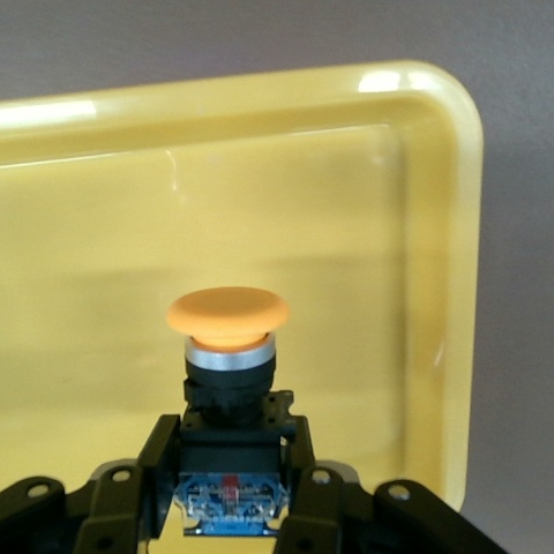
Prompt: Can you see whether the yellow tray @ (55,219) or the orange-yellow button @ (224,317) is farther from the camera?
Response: The yellow tray lies farther out.

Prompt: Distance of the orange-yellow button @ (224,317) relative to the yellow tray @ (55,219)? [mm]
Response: About 126 mm apart.

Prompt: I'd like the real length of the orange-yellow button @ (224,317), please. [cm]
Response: 3.6 cm, roughly.

